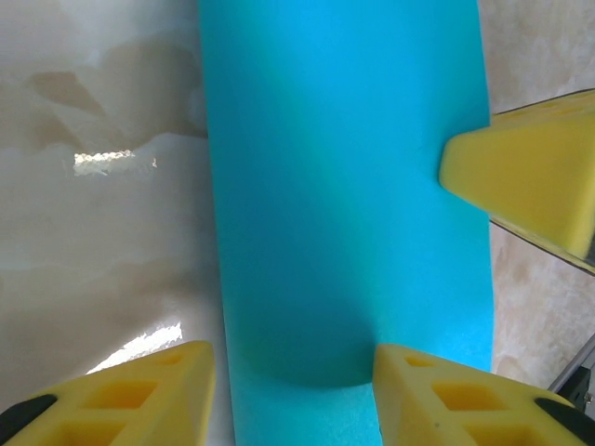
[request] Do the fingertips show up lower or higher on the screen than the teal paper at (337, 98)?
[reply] The fingertips are lower in the picture.
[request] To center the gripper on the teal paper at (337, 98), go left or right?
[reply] Right, I think.
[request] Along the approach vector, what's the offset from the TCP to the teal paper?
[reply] 25 mm or so.
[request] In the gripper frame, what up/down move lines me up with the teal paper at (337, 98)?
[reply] You'd move 61 mm up.
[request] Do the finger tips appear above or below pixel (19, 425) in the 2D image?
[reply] The finger tips appear above pixel (19, 425) in the 2D image.
